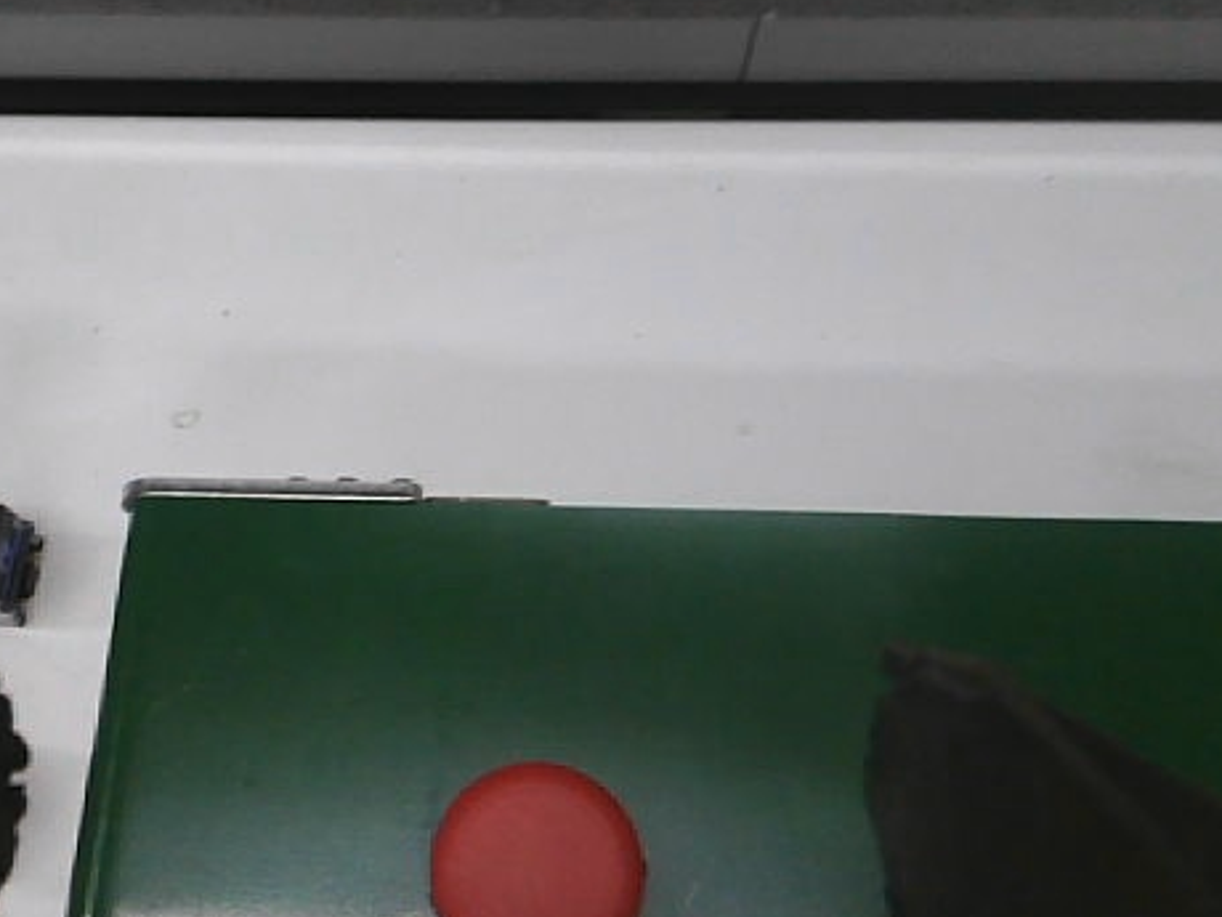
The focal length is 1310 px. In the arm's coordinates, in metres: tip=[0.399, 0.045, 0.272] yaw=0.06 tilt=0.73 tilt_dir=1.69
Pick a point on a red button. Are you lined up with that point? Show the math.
Red button: at (535, 843)
Going straight down, the gripper lands at: (449, 907)
Error right in the picture ≈ 0.017 m
Error up in the picture ≈ 0.012 m
Picture right, in the arm's axes = (cos(yaw), sin(yaw)) = (cos(0.06), sin(0.06)) = (0.998, 0.060)
Picture up, in the arm's axes = (-sin(yaw), cos(yaw)) = (-0.060, 0.998)
Move = error right × picture right + error up × picture up = 0.017 × (0.998, 0.060) + 0.012 × (-0.060, 0.998) = (0.016, 0.013) m
Goal = tip + move = (0.399, 0.045) + (0.016, 0.013) = (0.415, 0.058) m
Distance to move = √(0.016² + 0.013²) = 0.021 m
Lined up (within 0.02 m)? 0.021 ≥ 0.02, so no
